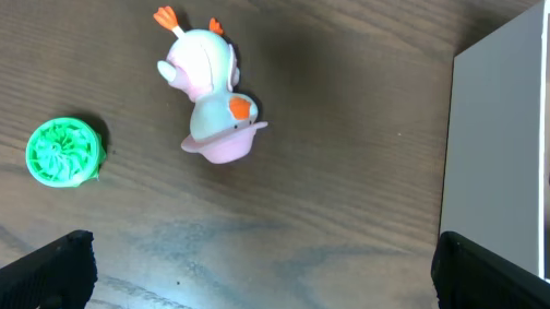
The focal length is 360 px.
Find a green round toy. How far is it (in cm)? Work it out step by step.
Pixel: (66, 155)
Edge pixels: (66, 118), (66, 187)
Apparent size = 187 - 118 = 69 px
Physical size ≈ 5.1 cm
Distance = focal length * physical size / apparent size = 360 * 5.1 / 69 = 26.6 cm
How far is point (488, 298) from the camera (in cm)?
6.8
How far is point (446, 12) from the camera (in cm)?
35.0
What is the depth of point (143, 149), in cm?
29.1
